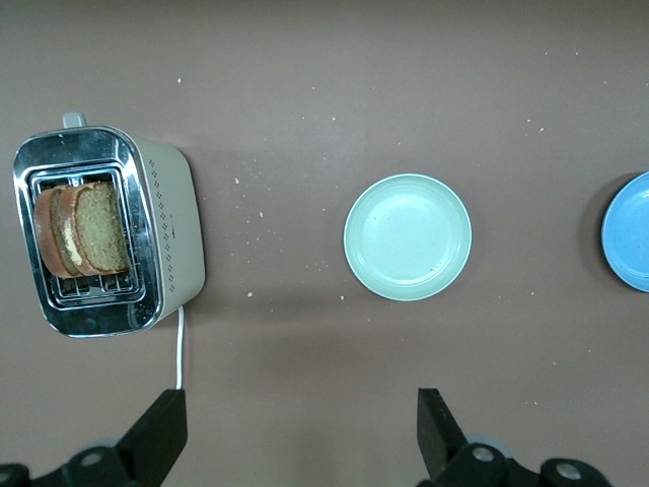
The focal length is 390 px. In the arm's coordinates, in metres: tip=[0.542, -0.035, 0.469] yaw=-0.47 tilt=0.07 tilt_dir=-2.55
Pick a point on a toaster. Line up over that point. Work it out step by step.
Toaster: pixel (149, 175)
Spot straight below the gripper: (331, 243)
Error right in the image ≈ -0.211 m
Error up in the image ≈ 0.108 m
Image right, in the arm's axes = (cos(yaw), sin(yaw)) = (cos(-0.47), sin(-0.47)) = (0.892, -0.453)
Image up, in the arm's axes = (-sin(yaw), cos(yaw)) = (0.453, 0.892)
Move = error right × image right + error up × image up = -0.211 × (0.892, -0.453) + 0.108 × (0.453, 0.892) = (-0.139, 0.192) m
Goal = tip + move = (0.542, -0.035) + (-0.139, 0.192) = (0.403, 0.157) m
Distance to move = √((-0.139)² + 0.192²) = 0.237 m
Lined up to begin with (within 0.02 m)? 0.237 ≥ 0.02, so no
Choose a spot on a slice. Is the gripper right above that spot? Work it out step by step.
Slice: pixel (88, 213)
Spot straight below the gripper: (331, 243)
Error right in the image ≈ -0.261 m
Error up in the image ≈ 0.066 m
Image right, in the arm's axes = (cos(yaw), sin(yaw)) = (cos(-0.47), sin(-0.47)) = (0.892, -0.453)
Image up, in the arm's axes = (-sin(yaw), cos(yaw)) = (0.453, 0.892)
Move = error right × image right + error up × image up = -0.261 × (0.892, -0.453) + 0.066 × (0.453, 0.892) = (-0.203, 0.177) m
Goal = tip + move = (0.542, -0.035) + (-0.203, 0.177) = (0.339, 0.142) m
Distance to move = √((-0.203)² + 0.177²) = 0.269 m
Lined up (within 0.02 m)? 0.269 ≥ 0.02, so no
